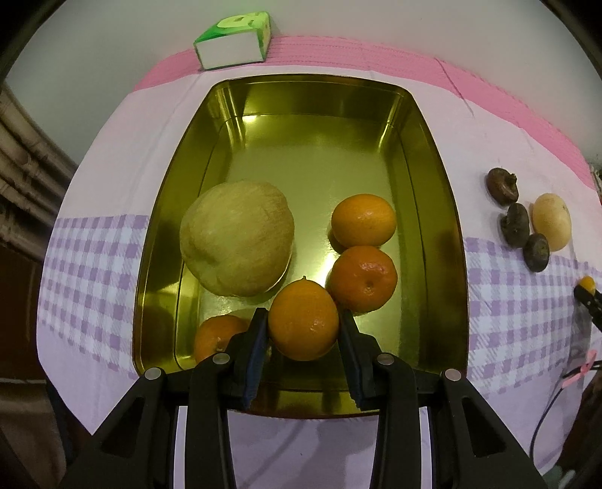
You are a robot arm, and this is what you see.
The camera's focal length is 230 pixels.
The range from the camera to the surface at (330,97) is 17.0 cm.
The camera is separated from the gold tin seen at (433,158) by 12.7 cm.
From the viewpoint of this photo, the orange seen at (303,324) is 9.7 cm away.
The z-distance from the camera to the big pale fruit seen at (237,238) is 9.5 cm.
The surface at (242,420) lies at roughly 11.9 cm from the camera.
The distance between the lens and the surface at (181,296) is 14.1 cm.
